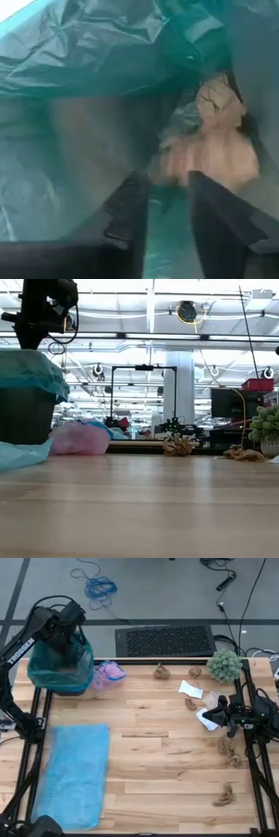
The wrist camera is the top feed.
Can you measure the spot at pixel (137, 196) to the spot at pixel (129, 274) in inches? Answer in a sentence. The distance from the spot at pixel (137, 196) to the spot at pixel (129, 274) is 0.9 in.
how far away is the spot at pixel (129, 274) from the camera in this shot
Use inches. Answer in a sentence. In camera coordinates, the spot at pixel (129, 274) has a depth of 2.4 in.
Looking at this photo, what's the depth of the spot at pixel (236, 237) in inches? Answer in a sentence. The distance from the camera to the spot at pixel (236, 237) is 2.5 in.
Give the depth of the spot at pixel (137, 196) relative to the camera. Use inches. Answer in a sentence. Relative to the camera, the spot at pixel (137, 196) sits at a depth of 3.2 in.
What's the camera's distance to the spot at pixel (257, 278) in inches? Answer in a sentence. Looking through the camera, the spot at pixel (257, 278) is about 2.2 in away.
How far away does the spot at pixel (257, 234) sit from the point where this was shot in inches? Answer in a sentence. From where the picture was taken, the spot at pixel (257, 234) is about 2.4 in away.
